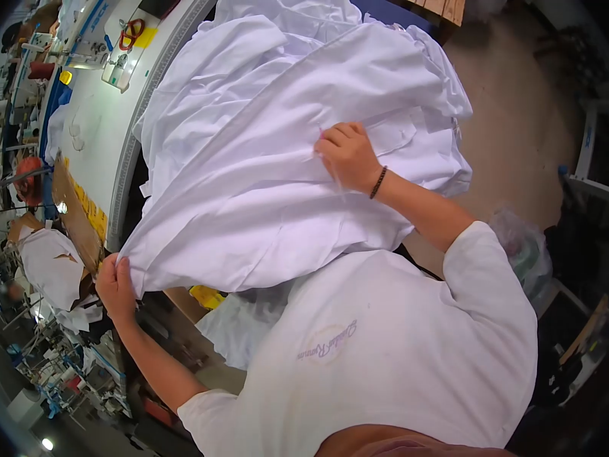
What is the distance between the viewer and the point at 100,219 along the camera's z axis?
549 mm

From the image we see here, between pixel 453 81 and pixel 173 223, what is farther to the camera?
pixel 453 81

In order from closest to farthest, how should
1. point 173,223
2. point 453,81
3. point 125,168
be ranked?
1. point 173,223
2. point 453,81
3. point 125,168

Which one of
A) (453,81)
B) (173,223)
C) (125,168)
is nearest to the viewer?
(173,223)

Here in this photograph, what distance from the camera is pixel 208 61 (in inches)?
12.74

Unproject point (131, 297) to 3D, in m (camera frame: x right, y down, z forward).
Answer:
(-0.254, 0.102, 0.266)

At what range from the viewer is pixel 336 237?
35.4 cm

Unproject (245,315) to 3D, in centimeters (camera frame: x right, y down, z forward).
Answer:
(-21.6, 32.4, 80.5)

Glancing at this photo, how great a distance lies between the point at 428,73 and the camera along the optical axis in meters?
0.31

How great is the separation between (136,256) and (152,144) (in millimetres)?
261

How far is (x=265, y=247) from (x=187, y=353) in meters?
2.04

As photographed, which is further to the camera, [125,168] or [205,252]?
[125,168]

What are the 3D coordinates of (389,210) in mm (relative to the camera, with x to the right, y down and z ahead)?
(150, -31, 397)

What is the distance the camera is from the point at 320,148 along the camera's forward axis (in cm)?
31.8

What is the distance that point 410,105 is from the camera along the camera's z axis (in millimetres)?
355

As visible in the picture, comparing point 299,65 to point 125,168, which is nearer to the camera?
point 299,65

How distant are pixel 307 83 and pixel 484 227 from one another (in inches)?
13.39

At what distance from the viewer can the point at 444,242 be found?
308mm

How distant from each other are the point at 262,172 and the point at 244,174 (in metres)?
0.03

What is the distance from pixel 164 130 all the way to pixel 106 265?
28.9cm

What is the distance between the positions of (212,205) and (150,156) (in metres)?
0.27

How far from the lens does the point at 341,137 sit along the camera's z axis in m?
0.30

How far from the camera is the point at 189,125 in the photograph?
36.5 cm
